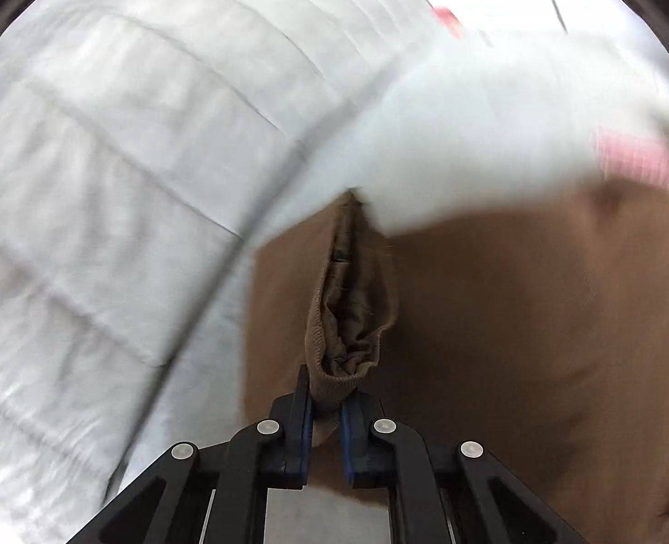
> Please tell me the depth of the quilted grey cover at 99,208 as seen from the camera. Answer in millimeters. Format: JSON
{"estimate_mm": 186}
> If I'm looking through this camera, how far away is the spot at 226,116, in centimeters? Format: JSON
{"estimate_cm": 26.9}
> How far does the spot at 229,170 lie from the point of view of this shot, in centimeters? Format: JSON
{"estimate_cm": 28.0}
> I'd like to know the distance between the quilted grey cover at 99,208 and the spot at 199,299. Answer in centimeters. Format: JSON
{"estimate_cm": 14.2}
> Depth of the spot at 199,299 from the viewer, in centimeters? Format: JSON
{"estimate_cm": 26.5}
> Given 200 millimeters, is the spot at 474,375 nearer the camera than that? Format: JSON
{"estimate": true}
